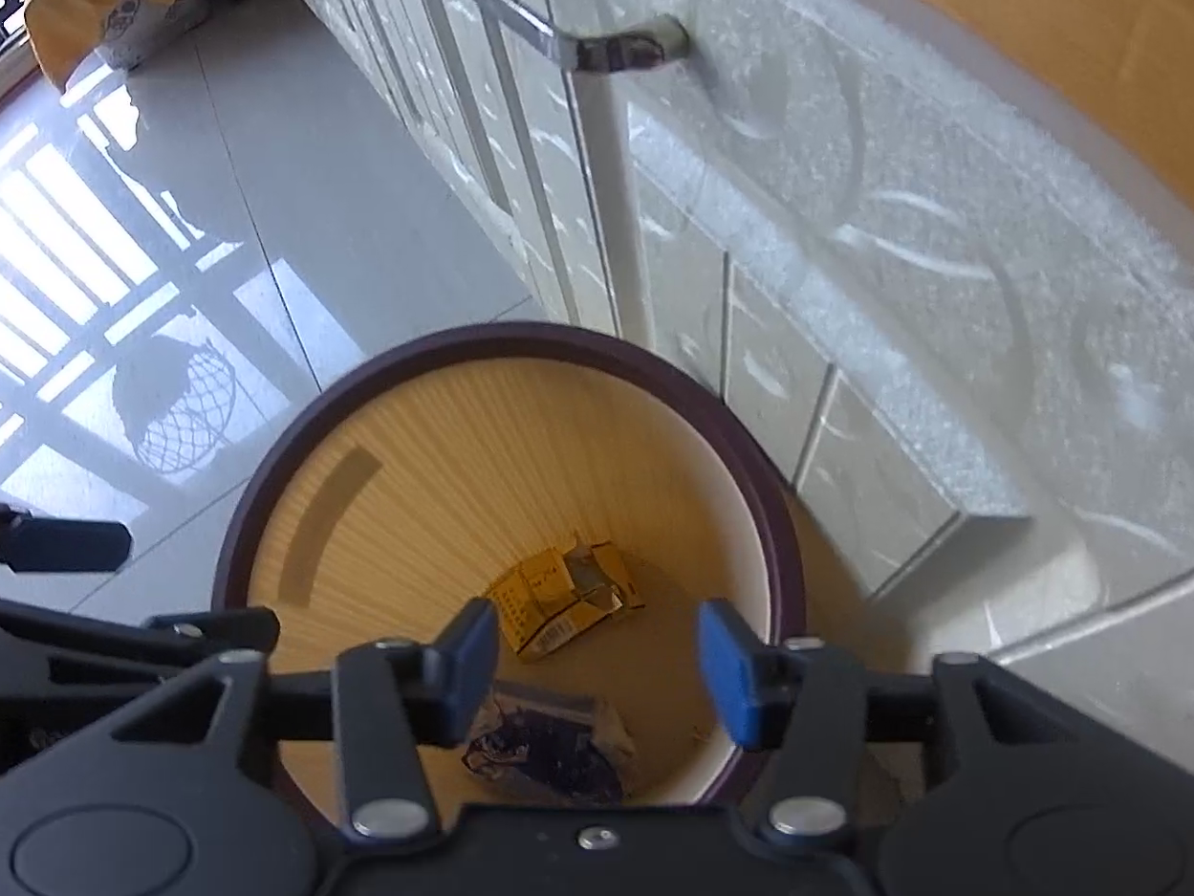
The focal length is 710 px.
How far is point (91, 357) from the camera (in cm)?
70.9
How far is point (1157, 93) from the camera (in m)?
0.04
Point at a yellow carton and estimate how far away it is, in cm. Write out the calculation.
Position in the image: (554, 592)
Edge pixels: (540, 552), (580, 632)
Size in pixels = sqrt((580 - 540)^2 + (632 - 552)^2) = 89 px
Physical size ≈ 6.3 cm
Depth = focal length * physical size / size in pixels = 710 * 6.3 / 89 = 50.3 cm
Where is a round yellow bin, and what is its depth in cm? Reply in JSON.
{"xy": [475, 449], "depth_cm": 38.3}
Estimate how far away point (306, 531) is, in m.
0.32
